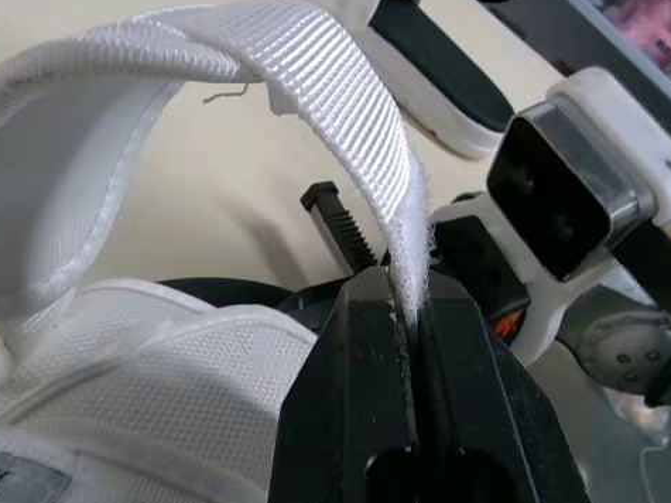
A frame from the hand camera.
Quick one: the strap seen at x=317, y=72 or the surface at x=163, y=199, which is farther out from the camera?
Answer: Farther: the surface at x=163, y=199
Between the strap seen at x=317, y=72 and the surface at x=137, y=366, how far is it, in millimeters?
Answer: They're about 71 mm apart.
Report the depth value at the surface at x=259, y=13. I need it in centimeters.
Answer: 7.5 cm or so.
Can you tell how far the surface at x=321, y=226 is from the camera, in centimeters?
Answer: Roughly 20.0 cm from the viewpoint.
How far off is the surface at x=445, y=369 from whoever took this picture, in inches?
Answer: About 2.6 in.
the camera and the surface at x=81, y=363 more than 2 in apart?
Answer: Yes
